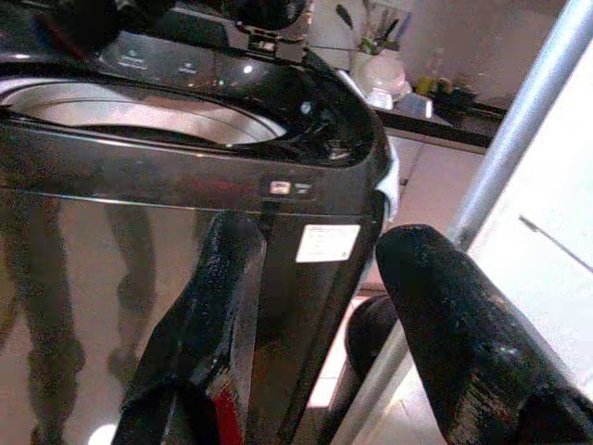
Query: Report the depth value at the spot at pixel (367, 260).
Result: Around 454 mm
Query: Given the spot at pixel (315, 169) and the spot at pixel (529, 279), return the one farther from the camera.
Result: The spot at pixel (315, 169)
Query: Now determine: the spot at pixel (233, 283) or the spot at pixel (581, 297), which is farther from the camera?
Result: The spot at pixel (581, 297)
